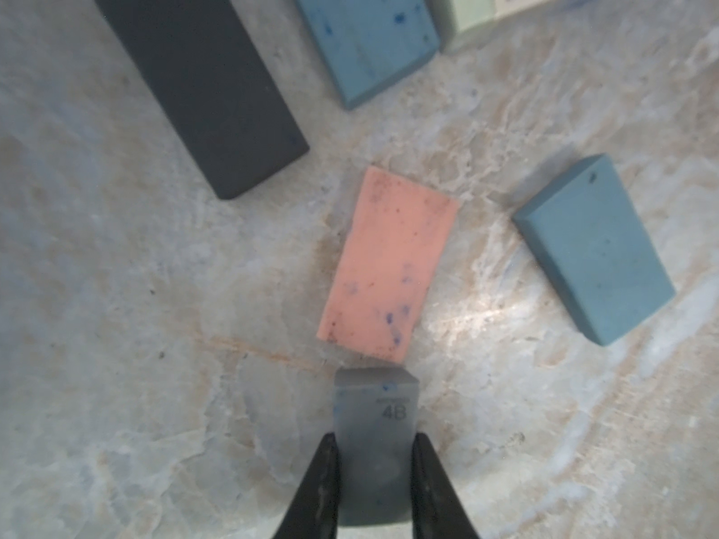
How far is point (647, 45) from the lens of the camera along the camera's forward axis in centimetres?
7.6

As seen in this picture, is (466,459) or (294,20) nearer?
(294,20)

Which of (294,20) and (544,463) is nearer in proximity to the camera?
(294,20)

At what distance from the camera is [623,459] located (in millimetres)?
101

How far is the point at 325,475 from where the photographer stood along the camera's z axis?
7.5cm

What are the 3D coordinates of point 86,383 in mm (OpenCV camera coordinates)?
(-80, 31, 93)

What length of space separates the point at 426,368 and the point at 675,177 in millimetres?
90

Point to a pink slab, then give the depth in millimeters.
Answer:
(388, 266), 77 millimeters

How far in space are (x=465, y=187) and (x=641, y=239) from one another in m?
0.05

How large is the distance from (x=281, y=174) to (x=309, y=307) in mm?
35

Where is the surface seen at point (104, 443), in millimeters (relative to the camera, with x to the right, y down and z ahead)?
(-78, 50, 97)

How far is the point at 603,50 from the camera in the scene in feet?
0.25

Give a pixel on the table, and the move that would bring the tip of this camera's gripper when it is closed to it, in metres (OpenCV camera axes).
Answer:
(90, 327), offset (-0.081, -0.036, -0.005)

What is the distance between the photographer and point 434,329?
91 mm

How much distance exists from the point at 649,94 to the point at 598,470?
115 mm

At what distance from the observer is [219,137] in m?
0.07

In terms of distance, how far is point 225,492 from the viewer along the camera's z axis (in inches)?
3.98

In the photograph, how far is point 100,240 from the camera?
85 millimetres

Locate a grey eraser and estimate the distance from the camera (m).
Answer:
[374,401], 0.083 m
